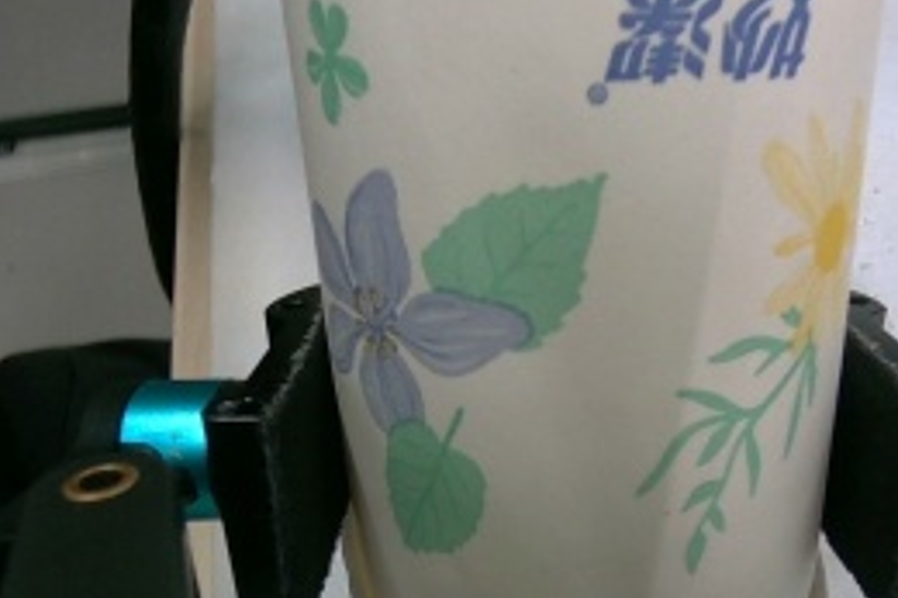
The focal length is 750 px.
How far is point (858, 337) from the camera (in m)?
0.091
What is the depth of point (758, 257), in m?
0.069
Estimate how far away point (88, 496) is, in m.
0.069
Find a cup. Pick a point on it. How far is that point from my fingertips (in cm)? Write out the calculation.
Where the fingertips would meet: pixel (566, 419), depth ≈ 11.2 cm
Cup: pixel (588, 309), depth ≈ 6.9 cm
Ahead = object depth - fingertip depth = 6.9 - 11.2 = -4.3 cm
Right of the fingertips ≈ -0.1 cm
Down from the fingertips ≈ -1.3 cm
Distance = √(ahead² + right² + down²) = √((-4.3)² + (-0.1)² + (-1.3)²) = 4.5 cm
